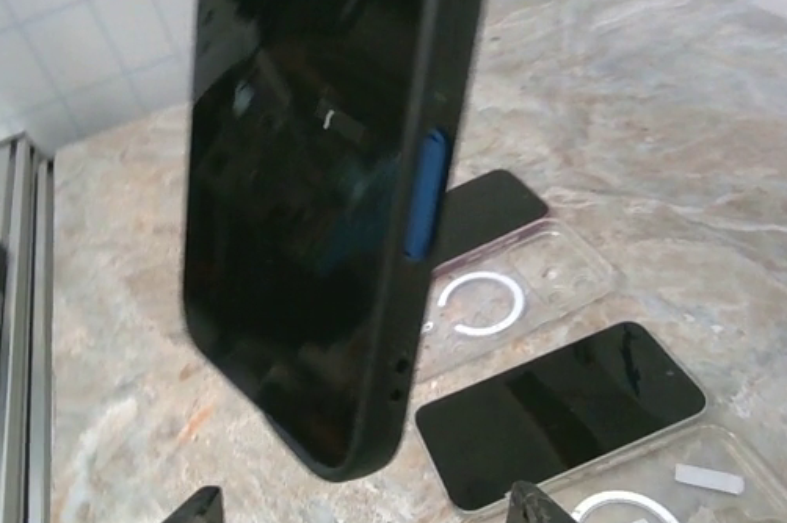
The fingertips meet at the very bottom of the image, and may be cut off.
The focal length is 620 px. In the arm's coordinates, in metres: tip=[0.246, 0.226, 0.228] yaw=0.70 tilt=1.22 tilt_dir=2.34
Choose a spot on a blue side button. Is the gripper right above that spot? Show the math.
Blue side button: at (433, 163)
Where the gripper would land: below the image
Error right in the image: about 0.017 m
Error up in the image: about 0.030 m
Image right, in the arm's axes = (cos(yaw), sin(yaw)) = (cos(0.70), sin(0.70)) = (0.765, 0.644)
Image up, in the arm's axes = (-sin(yaw), cos(yaw)) = (-0.644, 0.765)
Move = error right * image right + error up * image up = 0.017 * (0.765, 0.644) + 0.030 * (-0.644, 0.765) = (-0.006, 0.034) m
Goal = tip + move = (0.246, 0.226) + (-0.006, 0.034) = (0.240, 0.260) m
Distance to move = sqrt((-0.006)^2 + 0.034^2) = 0.035 m
Lined up (within 0.02 m)? 0.035 >= 0.02, so no
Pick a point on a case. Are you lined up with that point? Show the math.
Case: at (510, 288)
Where the gripper would land: below the image
Error right in the image: about 0.058 m
Error up in the image: about 0.243 m
Image right, in the arm's axes = (cos(yaw), sin(yaw)) = (cos(0.70), sin(0.70)) = (0.765, 0.644)
Image up, in the arm's axes = (-sin(yaw), cos(yaw)) = (-0.644, 0.765)
Move = error right * image right + error up * image up = 0.058 * (0.765, 0.644) + 0.243 * (-0.644, 0.765) = (-0.112, 0.223) m
Goal = tip + move = (0.246, 0.226) + (-0.112, 0.223) = (0.134, 0.449) m
Distance to move = sqrt((-0.112)^2 + 0.223^2) = 0.250 m
Lined up (within 0.02 m)? 0.250 >= 0.02, so no
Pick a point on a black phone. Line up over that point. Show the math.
Black phone: at (489, 207)
Where the gripper would land: below the image
Error right in the image: about 0.056 m
Error up in the image: about 0.319 m
Image right, in the arm's axes = (cos(yaw), sin(yaw)) = (cos(0.70), sin(0.70)) = (0.765, 0.644)
Image up, in the arm's axes = (-sin(yaw), cos(yaw)) = (-0.644, 0.765)
Move = error right * image right + error up * image up = 0.056 * (0.765, 0.644) + 0.319 * (-0.644, 0.765) = (-0.163, 0.280) m
Goal = tip + move = (0.246, 0.226) + (-0.163, 0.280) = (0.083, 0.506) m
Distance to move = sqrt((-0.163)^2 + 0.280^2) = 0.324 m
Lined up to begin with (within 0.02 m)? 0.324 >= 0.02, so no
